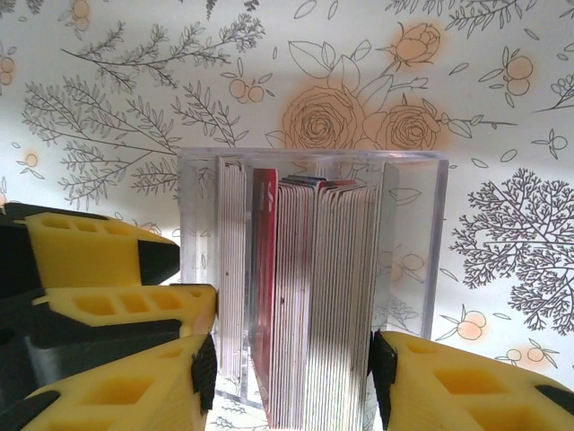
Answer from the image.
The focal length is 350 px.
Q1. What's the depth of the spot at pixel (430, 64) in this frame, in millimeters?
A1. 159 millimeters

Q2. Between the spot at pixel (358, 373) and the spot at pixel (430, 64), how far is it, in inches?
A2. 5.3 inches

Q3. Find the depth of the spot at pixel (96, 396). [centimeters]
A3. 6.4 centimeters

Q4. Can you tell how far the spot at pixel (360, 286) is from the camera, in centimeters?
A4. 10.0 centimeters

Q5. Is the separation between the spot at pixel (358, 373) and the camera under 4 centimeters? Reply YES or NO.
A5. NO

